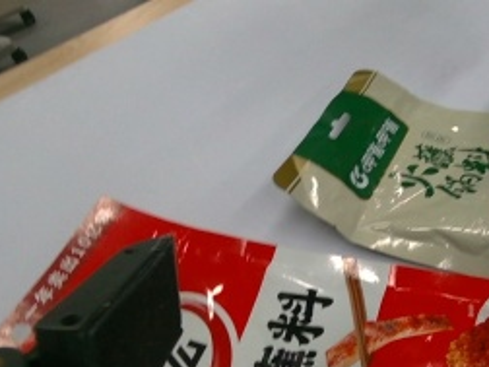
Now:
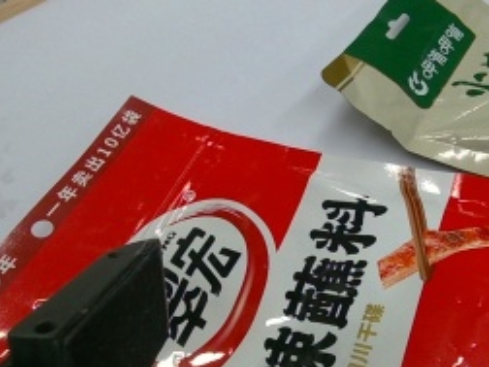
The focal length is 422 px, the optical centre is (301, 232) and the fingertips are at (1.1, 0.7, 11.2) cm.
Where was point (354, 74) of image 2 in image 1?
[301, 174]
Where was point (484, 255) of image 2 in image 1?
[413, 343]
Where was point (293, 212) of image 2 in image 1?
[252, 304]
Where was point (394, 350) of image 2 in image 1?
out of view
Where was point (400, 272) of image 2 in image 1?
[344, 362]
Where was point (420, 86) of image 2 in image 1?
[361, 179]
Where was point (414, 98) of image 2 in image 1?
[356, 191]
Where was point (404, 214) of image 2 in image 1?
[347, 305]
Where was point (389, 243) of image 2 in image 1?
[334, 334]
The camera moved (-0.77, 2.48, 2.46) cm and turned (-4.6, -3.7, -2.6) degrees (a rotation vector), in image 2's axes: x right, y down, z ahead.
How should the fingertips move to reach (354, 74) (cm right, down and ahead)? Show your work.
Match in image 1: (301, 174)
Lens distortion: small
Without the rotation = (301, 174) rotated by (4.6, 3.7, 2.6) degrees = (332, 140)
Disparity in y = 140 - 74 = 66 px
Pixels from centre = 140 - 232 = -92 px
Depth = (focal length × move down - pixels from centre × move ahead) / disparity = (422 × 2.48 - (-92) × 2.46) / 66 = (1046.56 - (-226.32)) / 66 = 1272.88 / 66 = 19.3 cm
Right of the camera = (x - centre x) × depth / focal length = (354 - 301) × 19.3 / 422 = 2.4 cm
Down from the camera = (y - centre y) × depth / focal length = (74 - 232) × 19.3 / 422 = -7.2 cm
From the fingertips = (right, down, depth) - fingertips = (2.4, -7.2, 19.3) - (1.1, 0.7, 11.2) = (1.3, -7.9, 8.1) cm
Between the fingers? no
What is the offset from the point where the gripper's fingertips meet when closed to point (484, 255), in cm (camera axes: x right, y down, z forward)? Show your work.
Match in image 1: (413, 343)
Lens distortion: small
Without the rotation = (413, 343) rotated by (4.6, 3.7, 2.6) degrees = (436, 315)
Disparity in y = 315 - 255 = 60 px
Pixels from centre = 315 - 232 = 83 px
Depth = (focal length × move down - pixels from centre × move ahead) / disparity = (422 × 2.48 - 83 × 2.46) / 60 = (1046.56 - 204.18) / 60 = 842.38 / 60 = 14.0 cm
Right of the camera = (x - centre x) × depth / focal length = (484 - 301) × 14.0 / 422 = 6.1 cm
Down from the camera = (y - centre y) × depth / focal length = (255 - 232) × 14.0 / 422 = 0.8 cm
From the fingertips = (right, down, depth) - fingertips = (6.1, 0.8, 14.0) - (1.1, 0.7, 11.2) = (5.0, 0.1, 2.8) cm
Between the fingers? no
